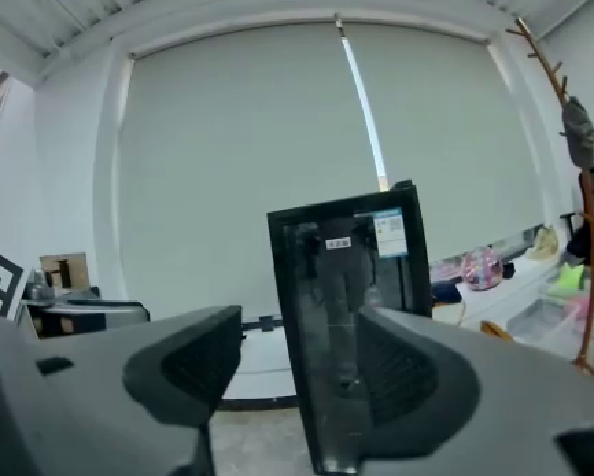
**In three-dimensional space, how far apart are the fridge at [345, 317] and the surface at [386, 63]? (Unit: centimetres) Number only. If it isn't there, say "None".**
166.5

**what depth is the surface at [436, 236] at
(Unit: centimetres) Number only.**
121.9

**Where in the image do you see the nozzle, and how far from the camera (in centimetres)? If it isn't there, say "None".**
None

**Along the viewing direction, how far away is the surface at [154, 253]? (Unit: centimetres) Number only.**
116.4

